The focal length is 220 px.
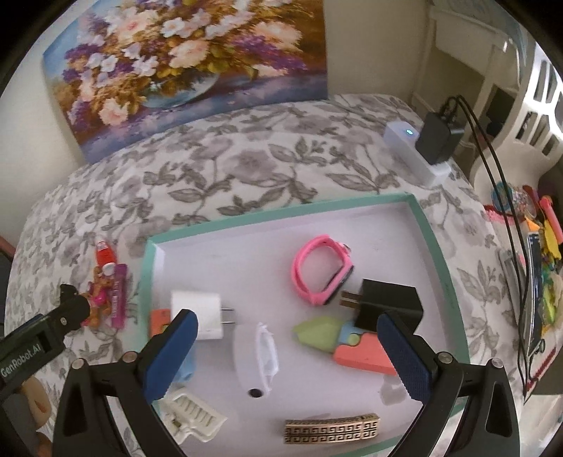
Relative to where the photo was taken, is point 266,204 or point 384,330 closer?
point 384,330

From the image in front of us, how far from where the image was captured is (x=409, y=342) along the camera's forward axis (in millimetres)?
72

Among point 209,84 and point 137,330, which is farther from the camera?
point 209,84

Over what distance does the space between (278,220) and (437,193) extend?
22.5 cm

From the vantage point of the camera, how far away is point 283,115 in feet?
1.067

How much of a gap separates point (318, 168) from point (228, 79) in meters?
0.254

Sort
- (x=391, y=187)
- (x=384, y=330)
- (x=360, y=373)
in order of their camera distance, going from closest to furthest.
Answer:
(x=384, y=330) → (x=360, y=373) → (x=391, y=187)

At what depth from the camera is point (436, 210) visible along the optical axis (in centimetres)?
22.7

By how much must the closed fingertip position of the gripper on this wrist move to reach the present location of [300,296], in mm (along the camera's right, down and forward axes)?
(13, 8, 64)

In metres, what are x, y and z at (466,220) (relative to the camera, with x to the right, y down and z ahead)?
(0.247, -0.036, 0.218)

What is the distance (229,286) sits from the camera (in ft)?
0.661

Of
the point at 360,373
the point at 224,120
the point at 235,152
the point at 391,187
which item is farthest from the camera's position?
the point at 224,120

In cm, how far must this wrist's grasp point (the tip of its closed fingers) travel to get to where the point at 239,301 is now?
8.0

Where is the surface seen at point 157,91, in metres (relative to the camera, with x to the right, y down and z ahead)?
(-0.245, -0.300, 0.281)

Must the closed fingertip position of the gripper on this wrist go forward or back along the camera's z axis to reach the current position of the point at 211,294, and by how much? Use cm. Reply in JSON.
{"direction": "forward", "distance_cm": 4.4}

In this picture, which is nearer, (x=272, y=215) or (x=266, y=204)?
(x=272, y=215)

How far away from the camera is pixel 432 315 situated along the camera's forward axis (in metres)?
0.172

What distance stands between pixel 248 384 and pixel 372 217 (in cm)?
19.9

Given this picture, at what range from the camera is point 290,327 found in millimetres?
182

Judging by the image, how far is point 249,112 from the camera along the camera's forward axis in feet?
1.118

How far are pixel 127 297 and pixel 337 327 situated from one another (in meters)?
0.235

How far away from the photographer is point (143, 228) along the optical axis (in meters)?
0.244

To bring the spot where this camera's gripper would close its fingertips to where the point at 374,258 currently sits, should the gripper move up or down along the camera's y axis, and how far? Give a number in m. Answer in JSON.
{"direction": "up", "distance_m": 0.025}

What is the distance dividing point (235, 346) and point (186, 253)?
12.6cm

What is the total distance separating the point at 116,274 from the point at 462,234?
1.446 ft

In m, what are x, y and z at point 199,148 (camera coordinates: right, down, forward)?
(-0.138, -0.159, 0.303)

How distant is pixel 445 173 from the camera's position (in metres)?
0.224
